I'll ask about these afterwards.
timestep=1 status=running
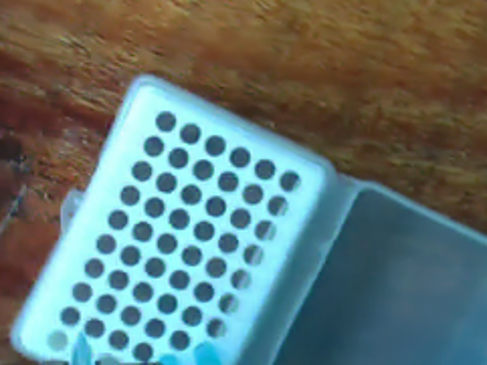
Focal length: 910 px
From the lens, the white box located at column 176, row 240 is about 35.3 cm away.
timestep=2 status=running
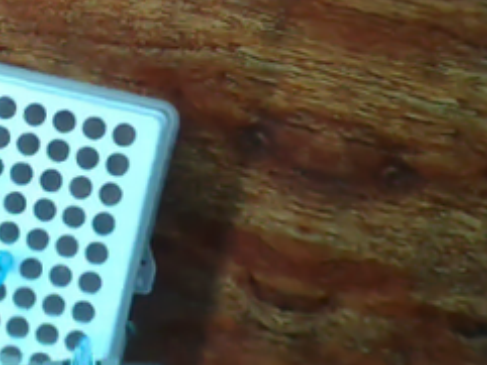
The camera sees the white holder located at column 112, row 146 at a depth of 30.8 cm.
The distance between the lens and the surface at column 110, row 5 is 35.9 cm.
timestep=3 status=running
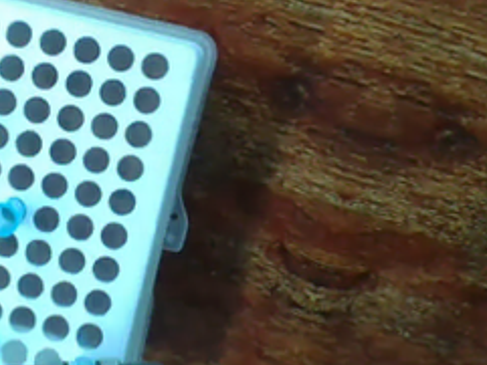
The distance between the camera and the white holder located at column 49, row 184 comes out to 27.0 cm.
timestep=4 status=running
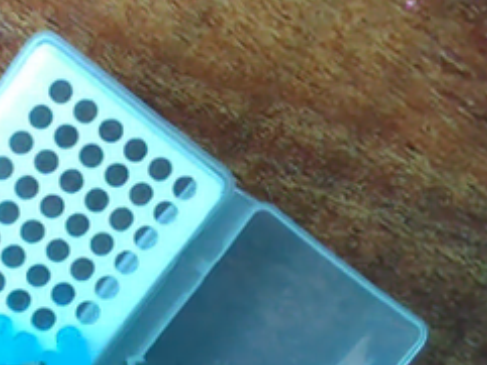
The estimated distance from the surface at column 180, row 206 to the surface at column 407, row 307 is 12.9 cm.
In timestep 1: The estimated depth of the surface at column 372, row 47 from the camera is 41.2 cm.
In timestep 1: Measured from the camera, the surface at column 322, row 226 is 36.7 cm away.
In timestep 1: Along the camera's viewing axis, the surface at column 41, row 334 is 35.0 cm out.
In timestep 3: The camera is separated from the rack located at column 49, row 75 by 26.6 cm.
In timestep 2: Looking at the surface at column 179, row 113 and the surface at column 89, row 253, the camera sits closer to the surface at column 89, row 253.
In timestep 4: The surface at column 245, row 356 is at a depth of 37.1 cm.
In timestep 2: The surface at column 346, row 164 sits 37.8 cm from the camera.
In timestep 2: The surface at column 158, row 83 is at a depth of 36.5 cm.
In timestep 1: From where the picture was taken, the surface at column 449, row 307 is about 42.1 cm away.
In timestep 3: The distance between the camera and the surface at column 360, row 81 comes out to 33.6 cm.
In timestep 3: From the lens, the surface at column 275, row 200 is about 33.7 cm away.
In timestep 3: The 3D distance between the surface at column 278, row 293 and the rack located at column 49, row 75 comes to 12.5 cm.
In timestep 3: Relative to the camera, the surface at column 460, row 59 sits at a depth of 33.9 cm.
